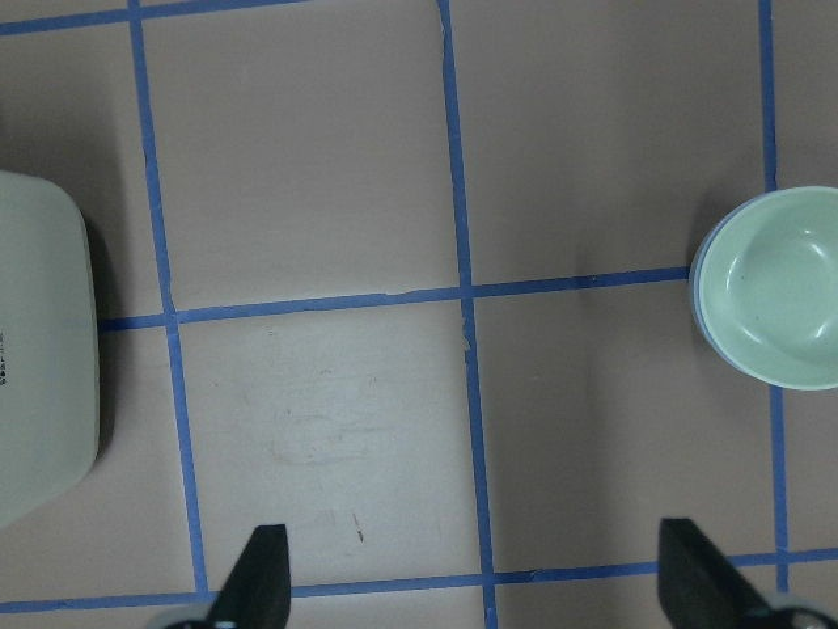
Gripper vs the green bowl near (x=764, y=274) in the camera picture: move up or move down to point straight at it? Up
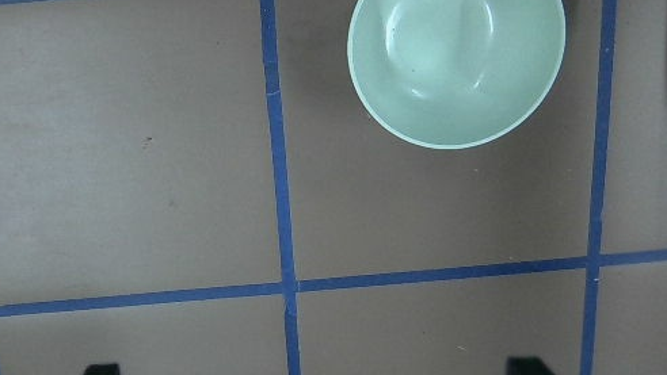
Gripper vs the green bowl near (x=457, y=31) in the camera picture: move up or move down to point straight at it? Up
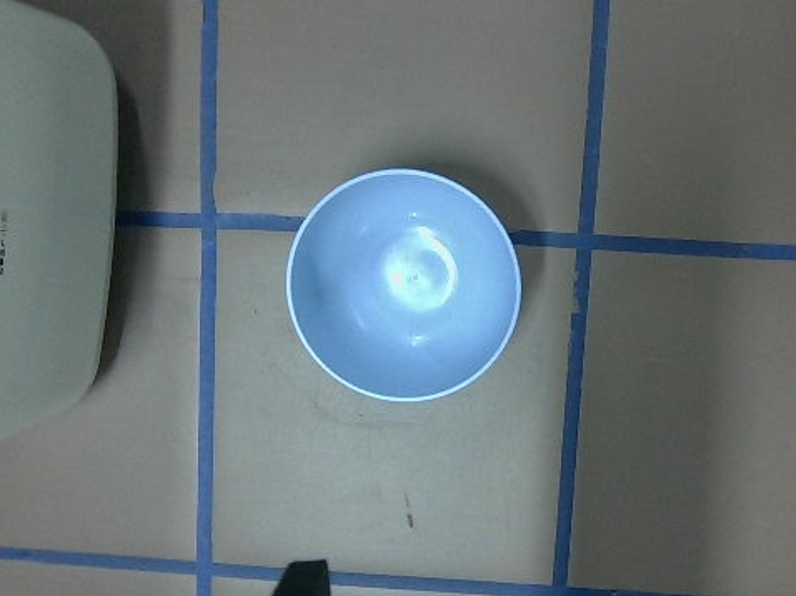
Gripper vs the blue bowl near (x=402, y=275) in the camera picture: move up or move down to point straight at it? Up
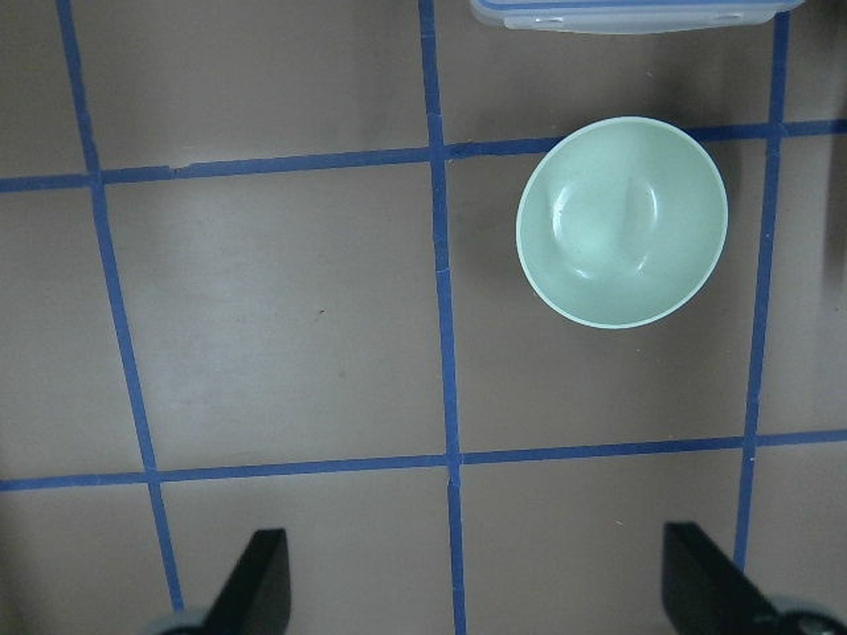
Gripper vs the green bowl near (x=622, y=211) in the camera picture: move up or move down to point straight at it? Up
